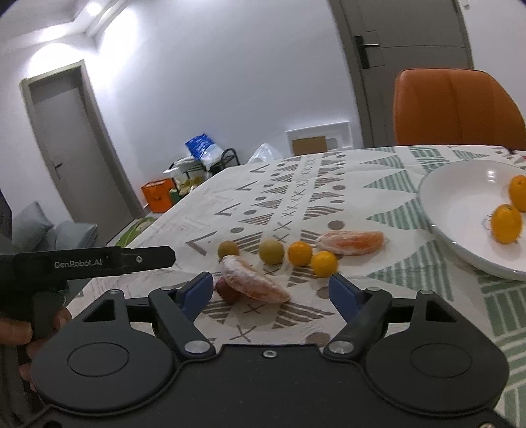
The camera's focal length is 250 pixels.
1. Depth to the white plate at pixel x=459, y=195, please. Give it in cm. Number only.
22.9
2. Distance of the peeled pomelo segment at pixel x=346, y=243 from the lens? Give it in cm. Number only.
22.5
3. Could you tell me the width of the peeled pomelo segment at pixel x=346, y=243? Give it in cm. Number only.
2.3
